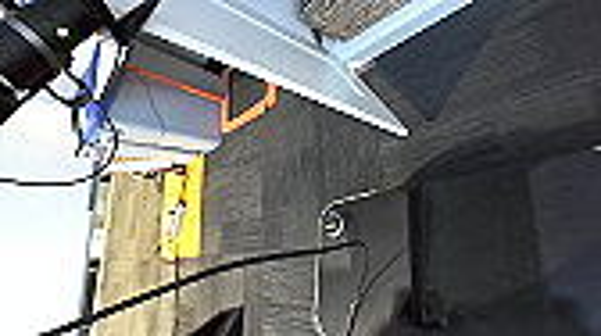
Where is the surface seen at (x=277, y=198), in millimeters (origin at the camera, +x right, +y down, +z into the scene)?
(-62, 117, 1306)

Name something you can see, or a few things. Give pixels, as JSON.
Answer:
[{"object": "black cable", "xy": [223, 269]}]

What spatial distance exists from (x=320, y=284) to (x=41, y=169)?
194.4 centimetres

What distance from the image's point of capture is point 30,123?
1805 millimetres

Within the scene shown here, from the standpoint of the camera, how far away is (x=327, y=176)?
1.116 meters

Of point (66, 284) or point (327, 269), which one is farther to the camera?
point (66, 284)

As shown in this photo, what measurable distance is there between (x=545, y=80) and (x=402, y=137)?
34.7 centimetres

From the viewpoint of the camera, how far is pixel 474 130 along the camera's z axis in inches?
30.62

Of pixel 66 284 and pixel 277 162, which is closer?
pixel 277 162

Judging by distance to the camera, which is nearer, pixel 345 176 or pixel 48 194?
pixel 345 176

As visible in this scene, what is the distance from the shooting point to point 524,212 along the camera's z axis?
476mm

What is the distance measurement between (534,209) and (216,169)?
1500 mm

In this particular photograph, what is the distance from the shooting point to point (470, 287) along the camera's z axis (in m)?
0.490

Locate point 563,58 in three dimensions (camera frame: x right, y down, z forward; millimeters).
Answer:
(580, -238, 666)

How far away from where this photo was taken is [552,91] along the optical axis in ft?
2.203

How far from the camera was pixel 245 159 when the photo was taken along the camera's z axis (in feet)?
5.045

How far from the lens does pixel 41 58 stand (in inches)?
11.86

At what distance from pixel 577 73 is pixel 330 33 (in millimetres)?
628
